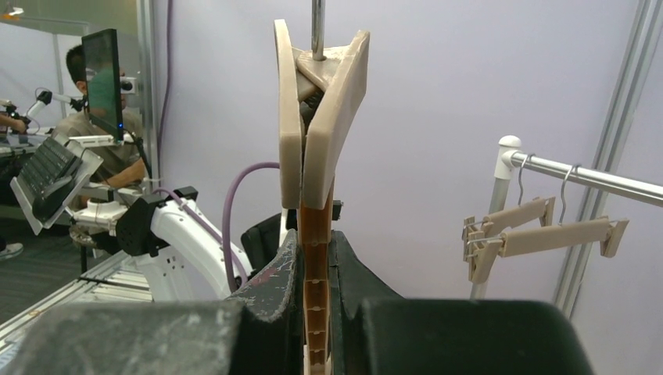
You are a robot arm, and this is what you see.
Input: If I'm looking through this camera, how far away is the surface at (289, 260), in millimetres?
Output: 104 mm.
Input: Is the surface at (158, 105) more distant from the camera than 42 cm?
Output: Yep.
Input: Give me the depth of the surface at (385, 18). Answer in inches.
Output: 27.5 in.
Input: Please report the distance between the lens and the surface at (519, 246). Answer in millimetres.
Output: 396 mm.
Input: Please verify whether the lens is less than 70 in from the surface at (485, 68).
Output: Yep.
